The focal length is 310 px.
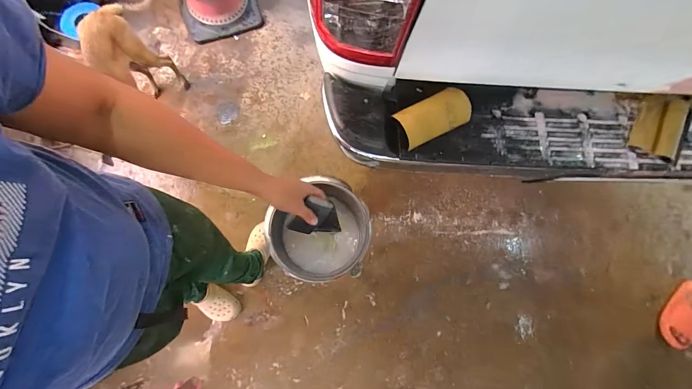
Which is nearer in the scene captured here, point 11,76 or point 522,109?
point 11,76

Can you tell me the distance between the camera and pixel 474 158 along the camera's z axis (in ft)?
2.01

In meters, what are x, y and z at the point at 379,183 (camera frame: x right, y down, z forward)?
(0.161, -0.050, 1.469)

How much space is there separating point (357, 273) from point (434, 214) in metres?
0.45

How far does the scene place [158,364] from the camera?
1.24m

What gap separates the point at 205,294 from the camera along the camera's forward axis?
49.77 inches

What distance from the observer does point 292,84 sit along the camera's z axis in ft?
5.13

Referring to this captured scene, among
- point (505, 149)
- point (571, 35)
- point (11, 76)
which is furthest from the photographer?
point (505, 149)

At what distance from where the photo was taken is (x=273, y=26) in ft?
5.39

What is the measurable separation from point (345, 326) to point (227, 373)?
0.51m

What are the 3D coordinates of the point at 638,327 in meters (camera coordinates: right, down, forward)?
(1.281, 0.583, 1.357)

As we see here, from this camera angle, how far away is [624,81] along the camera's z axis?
1.848 ft

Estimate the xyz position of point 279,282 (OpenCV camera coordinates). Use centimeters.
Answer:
(-28.9, 38.3, 134.6)

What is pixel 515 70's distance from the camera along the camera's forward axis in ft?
1.82

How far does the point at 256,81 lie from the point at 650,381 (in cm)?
224.3

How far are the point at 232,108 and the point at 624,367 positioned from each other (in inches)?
85.18

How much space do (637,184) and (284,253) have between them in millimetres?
1680

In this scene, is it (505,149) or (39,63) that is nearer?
(39,63)

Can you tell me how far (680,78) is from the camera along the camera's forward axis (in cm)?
55.1

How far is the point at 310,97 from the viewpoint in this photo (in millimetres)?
1538

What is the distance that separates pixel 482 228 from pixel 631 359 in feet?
2.84

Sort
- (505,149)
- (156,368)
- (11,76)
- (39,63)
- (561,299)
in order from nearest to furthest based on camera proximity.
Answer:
(11,76)
(39,63)
(505,149)
(156,368)
(561,299)

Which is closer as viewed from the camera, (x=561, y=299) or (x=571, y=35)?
(x=571, y=35)
